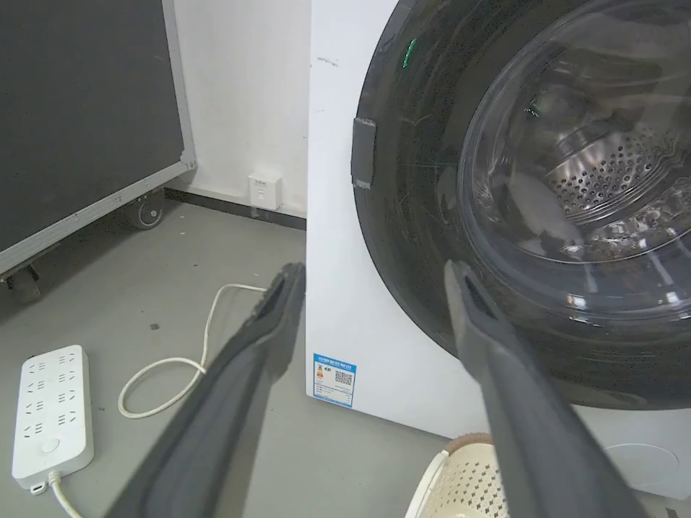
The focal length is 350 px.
Question: Depth to the surface at x=379, y=177, please. Measure in cm.
Answer: The camera is 32.5 centimeters from the surface at x=379, y=177.

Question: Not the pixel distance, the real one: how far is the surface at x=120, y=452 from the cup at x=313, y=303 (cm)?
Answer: This photo doesn't show any cup.

Question: Give the pixel coordinates of a door.
Answer: x=418, y=216

